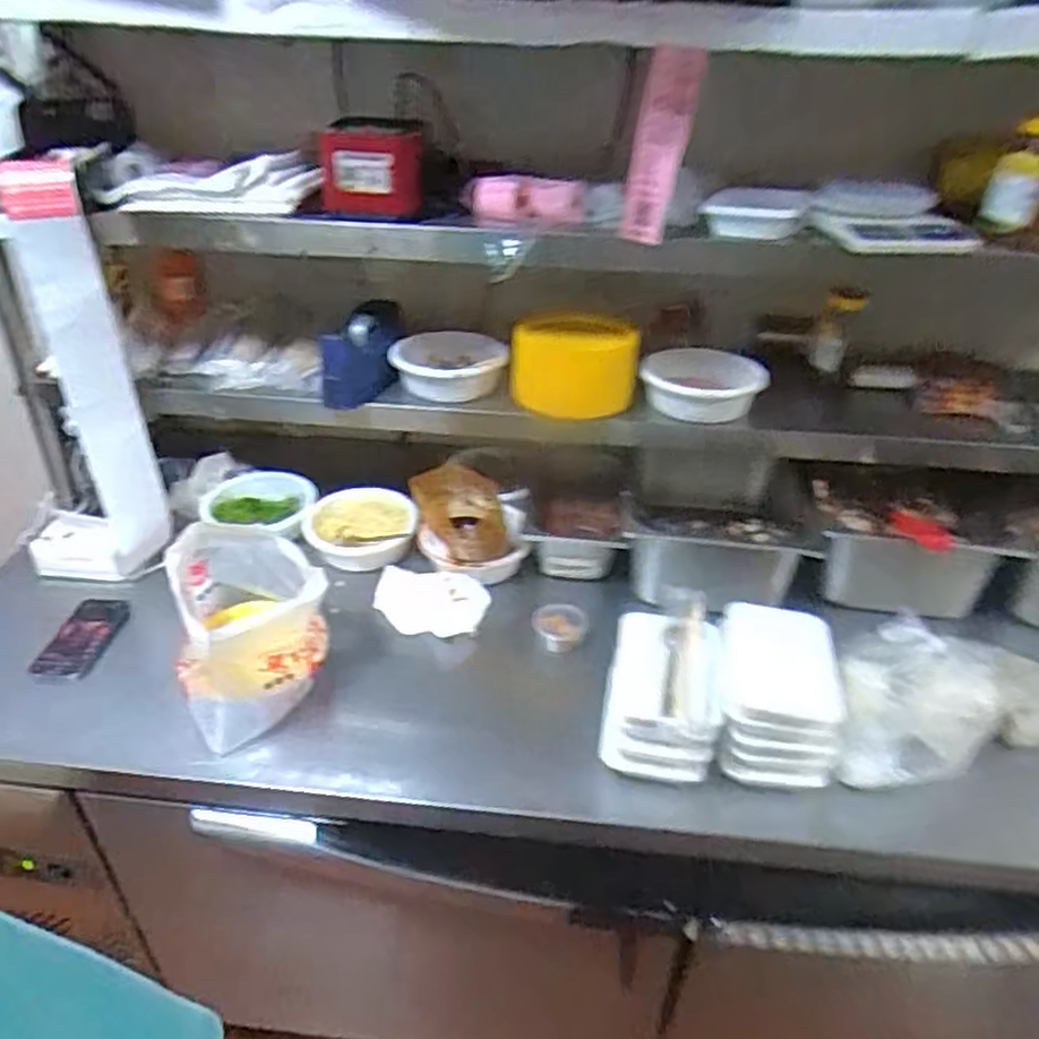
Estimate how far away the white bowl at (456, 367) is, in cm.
116.8
